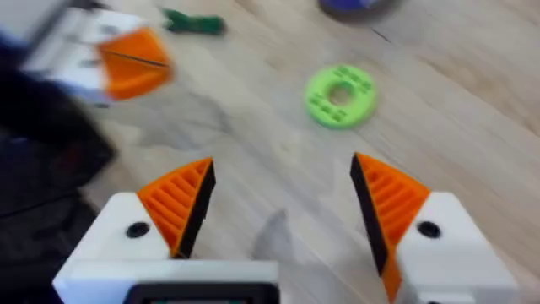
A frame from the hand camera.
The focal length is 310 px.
Depth check: which is nearer the camera, the spot at 191,67 or the spot at 95,39? Answer: The spot at 95,39
Where along the depth axis is the spot at 294,84, counting from the camera? (Unit: cm) Roughly is fine. Don't use digits. Answer: Forty-four centimetres
Please tell me the depth of the spot at 435,285 as seen from the camera. (Unit: cm) Roughly is fine. Don't use digits. Answer: Nine centimetres
Estimate the camera's range to the spot at 17,232. (Unit: cm) Roughly is fine. Don't use digits. Answer: Forty-five centimetres
